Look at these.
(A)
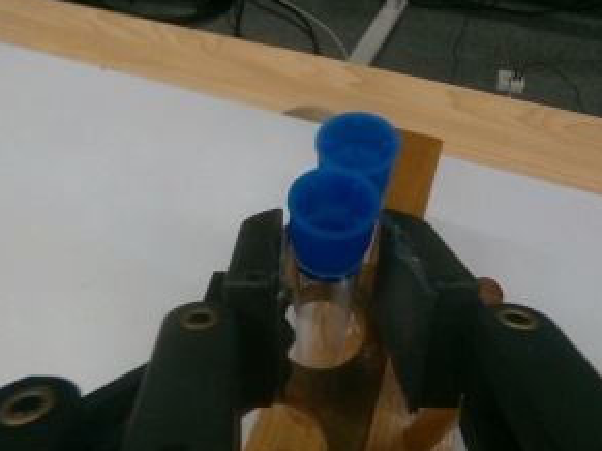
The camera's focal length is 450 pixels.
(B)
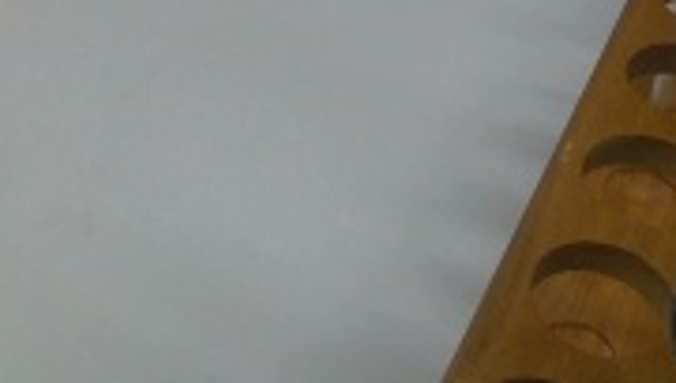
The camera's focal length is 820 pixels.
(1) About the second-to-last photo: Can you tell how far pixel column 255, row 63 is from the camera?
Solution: 0.352 meters
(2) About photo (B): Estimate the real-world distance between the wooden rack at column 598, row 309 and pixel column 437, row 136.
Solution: 0.144 meters
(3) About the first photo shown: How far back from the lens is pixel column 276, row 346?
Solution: 0.074 meters
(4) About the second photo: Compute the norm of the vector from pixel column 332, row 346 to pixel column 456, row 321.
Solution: 0.036 meters
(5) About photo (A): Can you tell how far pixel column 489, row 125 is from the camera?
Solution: 0.309 meters
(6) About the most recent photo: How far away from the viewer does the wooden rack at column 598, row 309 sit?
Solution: 0.151 meters
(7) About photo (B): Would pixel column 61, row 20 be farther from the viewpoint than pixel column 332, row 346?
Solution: Yes
